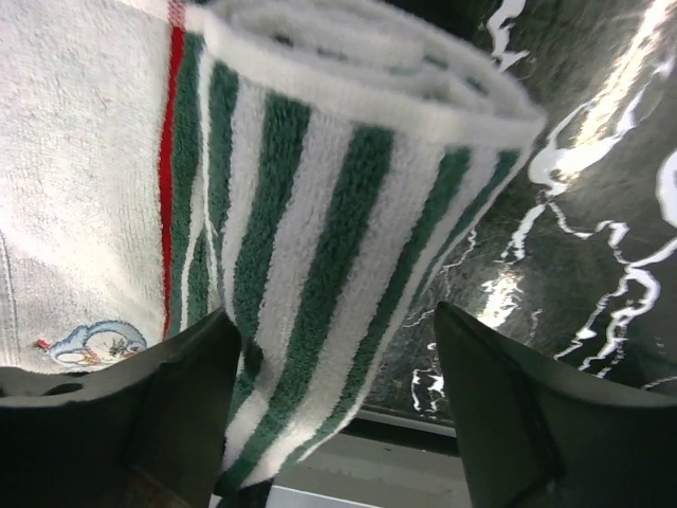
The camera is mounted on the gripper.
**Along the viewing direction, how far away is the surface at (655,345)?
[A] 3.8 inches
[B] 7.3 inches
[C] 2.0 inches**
B

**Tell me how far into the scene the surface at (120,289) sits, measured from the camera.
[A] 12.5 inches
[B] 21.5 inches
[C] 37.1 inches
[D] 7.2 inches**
D

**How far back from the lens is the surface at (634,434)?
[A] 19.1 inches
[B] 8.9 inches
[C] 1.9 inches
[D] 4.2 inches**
C

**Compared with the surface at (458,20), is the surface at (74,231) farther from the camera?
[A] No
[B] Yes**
B

